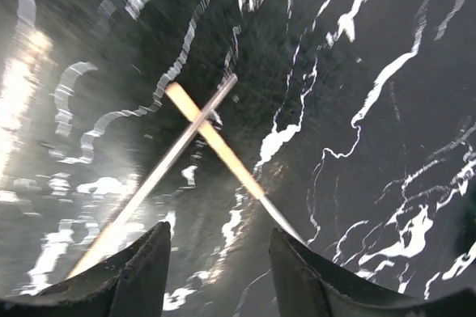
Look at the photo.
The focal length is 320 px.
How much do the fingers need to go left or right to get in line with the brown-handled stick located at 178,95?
Left by 0.8 inches

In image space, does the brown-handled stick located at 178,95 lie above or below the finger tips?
Above

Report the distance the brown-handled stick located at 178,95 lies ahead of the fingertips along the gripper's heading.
2.5 inches

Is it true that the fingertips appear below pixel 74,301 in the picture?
No

